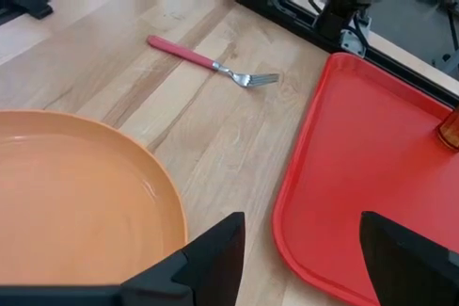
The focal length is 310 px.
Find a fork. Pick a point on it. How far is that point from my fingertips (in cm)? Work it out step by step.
Where the fingertips would meet: pixel (301, 223), depth ≈ 10.9 cm
Fork: pixel (209, 61), depth ≈ 43.1 cm
Ahead = object depth - fingertip depth = 43.1 - 10.9 = 32.2 cm
Right of the fingertips ≈ -10.0 cm
Down from the fingertips ≈ -17.5 cm
Distance = sqrt(ahead^2 + right^2 + down^2) = sqrt(32.2^2 + (-10.0)^2 + (-17.5)^2) = 38.0 cm
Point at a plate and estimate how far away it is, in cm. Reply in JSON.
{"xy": [55, 207], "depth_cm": 26.3}
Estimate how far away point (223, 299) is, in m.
0.077
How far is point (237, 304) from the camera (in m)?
0.273
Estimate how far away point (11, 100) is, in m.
0.303
